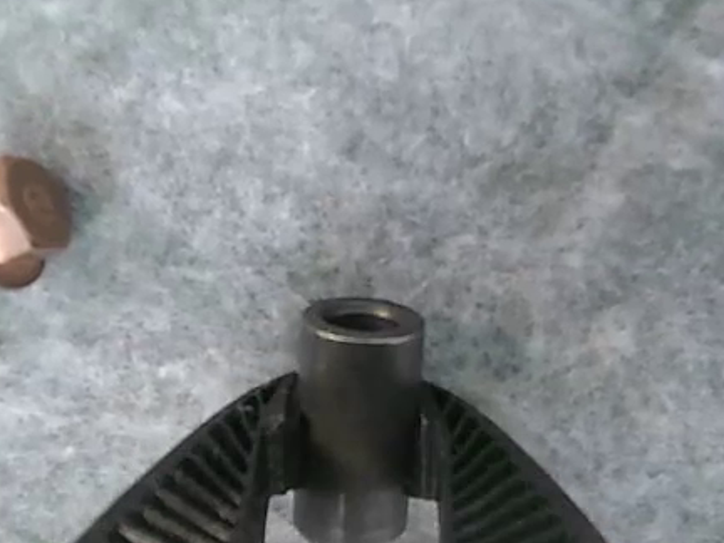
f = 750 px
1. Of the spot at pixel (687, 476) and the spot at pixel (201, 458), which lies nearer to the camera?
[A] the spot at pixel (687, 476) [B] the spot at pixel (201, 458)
[B]
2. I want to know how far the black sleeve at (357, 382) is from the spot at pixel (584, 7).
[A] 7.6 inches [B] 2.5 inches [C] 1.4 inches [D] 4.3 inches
[B]
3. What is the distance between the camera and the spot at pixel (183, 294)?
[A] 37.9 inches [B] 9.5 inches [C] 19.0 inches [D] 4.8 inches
[D]
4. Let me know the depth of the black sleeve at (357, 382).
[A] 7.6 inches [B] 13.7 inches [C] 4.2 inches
[C]
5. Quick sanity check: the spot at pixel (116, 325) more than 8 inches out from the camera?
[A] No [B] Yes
[A]
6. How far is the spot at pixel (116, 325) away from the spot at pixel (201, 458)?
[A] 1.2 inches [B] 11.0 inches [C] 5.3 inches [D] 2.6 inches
[A]
